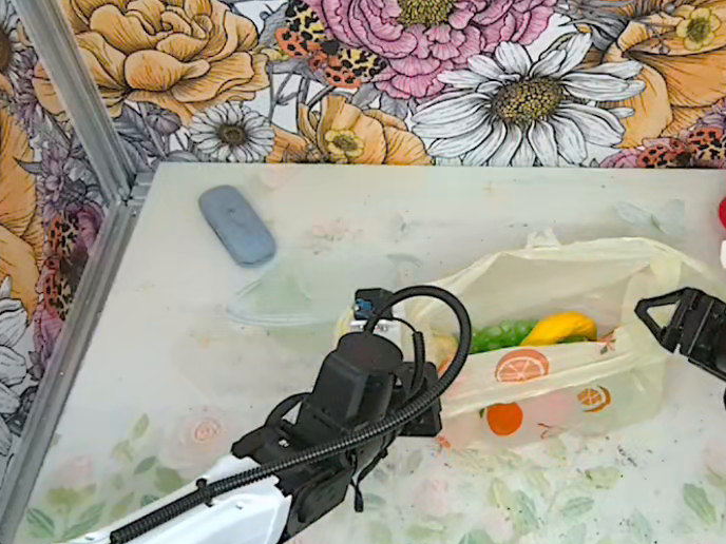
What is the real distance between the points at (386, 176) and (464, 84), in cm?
21.5
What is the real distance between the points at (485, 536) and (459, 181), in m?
0.570
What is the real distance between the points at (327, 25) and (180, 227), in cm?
38.2
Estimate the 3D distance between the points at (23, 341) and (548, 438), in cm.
67.1
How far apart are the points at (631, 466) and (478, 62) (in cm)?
57.8
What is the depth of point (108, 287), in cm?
112.1
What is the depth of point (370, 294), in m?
0.766
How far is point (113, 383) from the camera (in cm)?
101.6
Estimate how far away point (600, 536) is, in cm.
88.9
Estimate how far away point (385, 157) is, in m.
1.259
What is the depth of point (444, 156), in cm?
126.7
